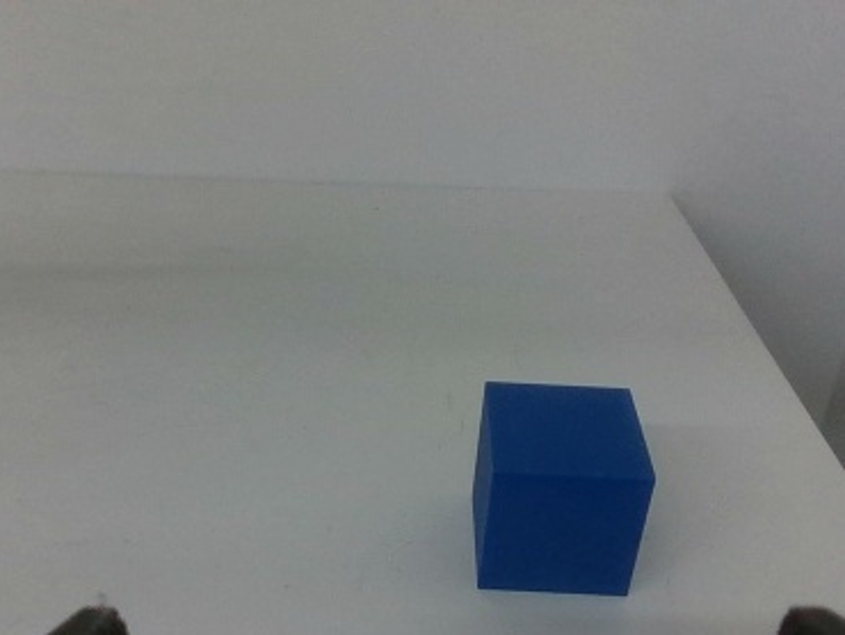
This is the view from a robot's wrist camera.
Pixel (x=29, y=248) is 0.0 cm above the work surface.
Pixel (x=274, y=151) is 1.8 cm above the work surface.
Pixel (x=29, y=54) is 6.8 cm above the work surface.
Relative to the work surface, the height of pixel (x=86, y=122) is 3.1 cm.
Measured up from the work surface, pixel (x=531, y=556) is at 1.7 cm.
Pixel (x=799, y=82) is 6.9 cm above the work surface.
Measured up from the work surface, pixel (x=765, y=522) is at 0.0 cm.
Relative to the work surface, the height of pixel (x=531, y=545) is 2.2 cm.
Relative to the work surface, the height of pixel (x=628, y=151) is 2.6 cm.
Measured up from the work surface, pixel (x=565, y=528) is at 3.0 cm.
